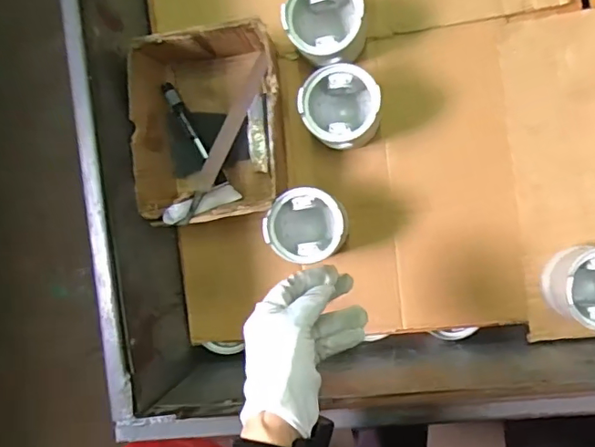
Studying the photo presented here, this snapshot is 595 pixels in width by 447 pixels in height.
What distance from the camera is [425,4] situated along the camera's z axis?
63.5 cm

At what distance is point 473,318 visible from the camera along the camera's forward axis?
634mm

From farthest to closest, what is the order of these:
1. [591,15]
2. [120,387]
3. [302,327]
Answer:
[591,15]
[120,387]
[302,327]

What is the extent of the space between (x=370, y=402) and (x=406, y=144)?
12.22 inches

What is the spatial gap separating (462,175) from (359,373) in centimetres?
26.4

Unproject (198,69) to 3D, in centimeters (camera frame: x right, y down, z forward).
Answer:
(-13.1, -20.2, 69.2)

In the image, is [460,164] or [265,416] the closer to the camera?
[265,416]

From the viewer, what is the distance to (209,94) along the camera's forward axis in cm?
68.7

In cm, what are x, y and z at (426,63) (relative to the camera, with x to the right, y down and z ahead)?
(15.7, -19.4, 63.8)

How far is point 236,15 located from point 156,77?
13.0cm

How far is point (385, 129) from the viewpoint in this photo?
0.643 metres

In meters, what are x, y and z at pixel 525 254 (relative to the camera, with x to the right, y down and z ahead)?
(0.267, 0.036, 0.617)

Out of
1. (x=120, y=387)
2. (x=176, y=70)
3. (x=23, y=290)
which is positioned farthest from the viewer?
(x=23, y=290)

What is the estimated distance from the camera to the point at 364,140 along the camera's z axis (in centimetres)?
61.8

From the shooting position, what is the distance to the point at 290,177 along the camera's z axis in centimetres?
66.0

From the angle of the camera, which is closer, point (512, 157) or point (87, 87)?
point (87, 87)

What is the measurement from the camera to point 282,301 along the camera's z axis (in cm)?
45.6

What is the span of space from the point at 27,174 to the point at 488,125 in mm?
1575

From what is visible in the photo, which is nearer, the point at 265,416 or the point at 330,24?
the point at 265,416

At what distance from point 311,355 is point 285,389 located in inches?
1.53

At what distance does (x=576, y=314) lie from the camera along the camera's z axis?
20.86 inches

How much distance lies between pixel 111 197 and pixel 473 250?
42.0 cm

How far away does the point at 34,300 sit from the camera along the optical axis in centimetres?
162.7
